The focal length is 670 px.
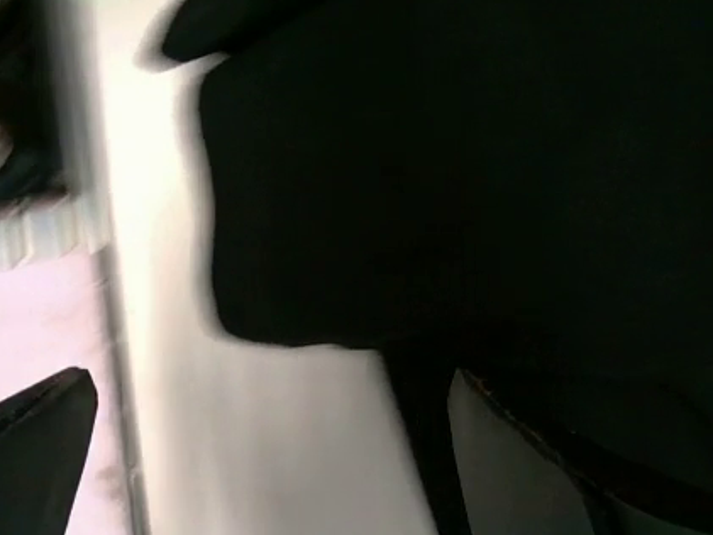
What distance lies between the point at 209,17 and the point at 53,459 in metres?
0.14

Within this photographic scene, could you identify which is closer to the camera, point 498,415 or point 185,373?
point 498,415

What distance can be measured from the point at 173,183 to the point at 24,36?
0.09m

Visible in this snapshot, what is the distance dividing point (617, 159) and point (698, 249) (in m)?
0.03

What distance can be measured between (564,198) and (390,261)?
0.166 ft

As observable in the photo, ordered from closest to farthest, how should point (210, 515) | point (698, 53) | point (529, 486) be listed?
1. point (529, 486)
2. point (698, 53)
3. point (210, 515)

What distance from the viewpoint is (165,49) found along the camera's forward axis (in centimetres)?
21.5

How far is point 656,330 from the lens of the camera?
0.19 meters

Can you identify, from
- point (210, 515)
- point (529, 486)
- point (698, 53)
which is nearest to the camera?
point (529, 486)

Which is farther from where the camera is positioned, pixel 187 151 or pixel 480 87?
pixel 187 151

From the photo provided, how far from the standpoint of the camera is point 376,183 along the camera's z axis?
19.7cm

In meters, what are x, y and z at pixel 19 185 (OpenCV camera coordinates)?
(-0.142, -0.035, 0.269)

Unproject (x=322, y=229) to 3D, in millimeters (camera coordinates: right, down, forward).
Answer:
(-11, -11, 202)

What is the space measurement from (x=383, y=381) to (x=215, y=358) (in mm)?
65

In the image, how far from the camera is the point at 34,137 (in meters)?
0.27

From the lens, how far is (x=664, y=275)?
0.612 feet

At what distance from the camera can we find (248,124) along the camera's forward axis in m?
0.21

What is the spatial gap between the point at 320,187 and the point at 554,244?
0.07 m

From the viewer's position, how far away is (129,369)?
25.5 centimetres

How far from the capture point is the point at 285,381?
0.23 metres

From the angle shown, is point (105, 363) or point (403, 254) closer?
point (403, 254)

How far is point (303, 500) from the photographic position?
0.23 meters

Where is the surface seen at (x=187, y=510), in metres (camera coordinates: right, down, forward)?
(-0.065, 0.094, 0.246)
